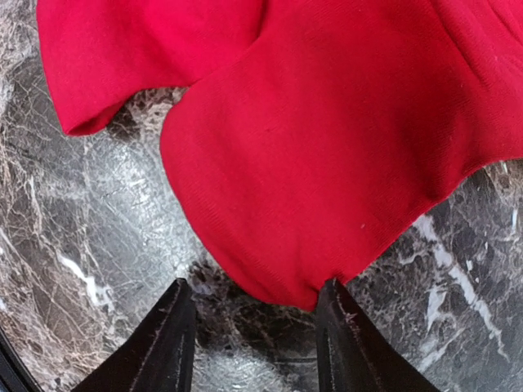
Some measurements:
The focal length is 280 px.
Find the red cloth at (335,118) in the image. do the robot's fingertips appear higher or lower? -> Lower.
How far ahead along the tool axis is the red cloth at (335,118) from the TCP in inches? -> 1.2 inches.
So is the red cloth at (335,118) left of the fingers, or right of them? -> Right.
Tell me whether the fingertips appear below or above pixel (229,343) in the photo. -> Above.
